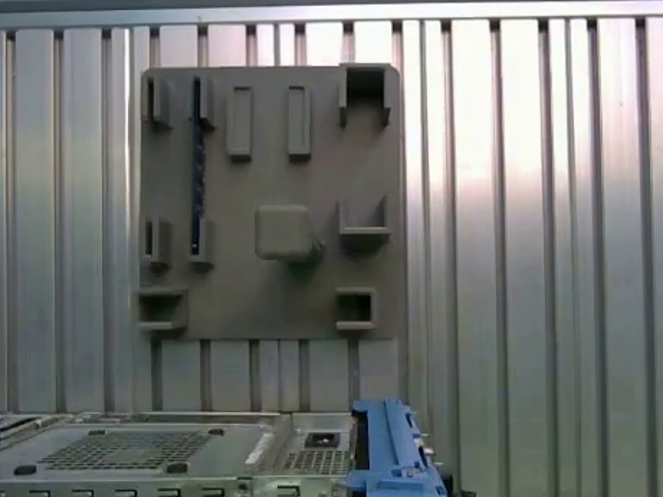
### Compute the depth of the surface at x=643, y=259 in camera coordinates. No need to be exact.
Approximately 17 inches.

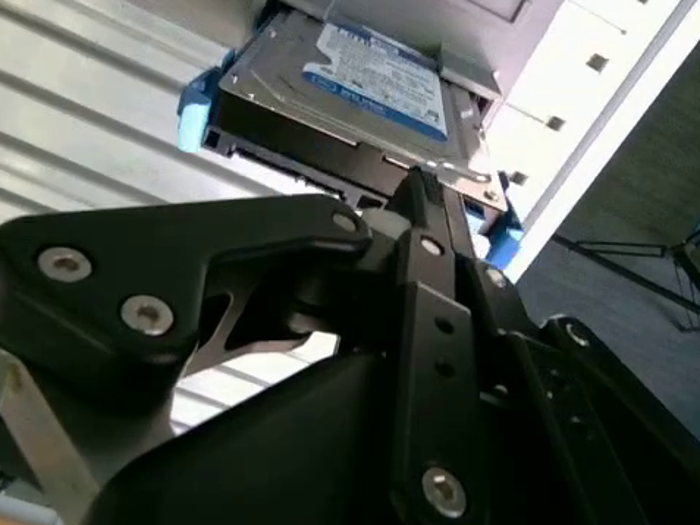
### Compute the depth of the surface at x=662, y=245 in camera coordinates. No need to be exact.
Approximately 46 inches.

